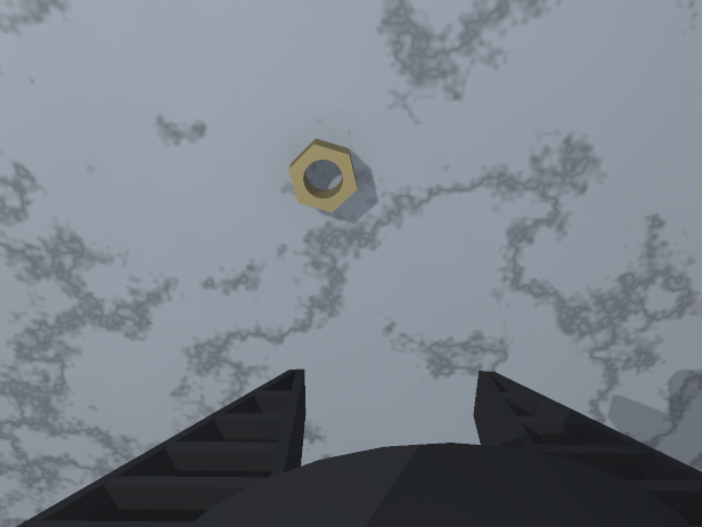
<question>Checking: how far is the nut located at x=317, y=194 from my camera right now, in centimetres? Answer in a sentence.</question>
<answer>The image puts the nut located at x=317, y=194 at a depth of 22.0 centimeters.</answer>
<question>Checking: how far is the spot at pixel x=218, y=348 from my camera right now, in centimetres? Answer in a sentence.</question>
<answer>The image puts the spot at pixel x=218, y=348 at a depth of 26.1 centimeters.</answer>
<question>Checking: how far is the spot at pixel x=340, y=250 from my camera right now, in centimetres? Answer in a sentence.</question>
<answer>The image puts the spot at pixel x=340, y=250 at a depth of 24.0 centimeters.</answer>
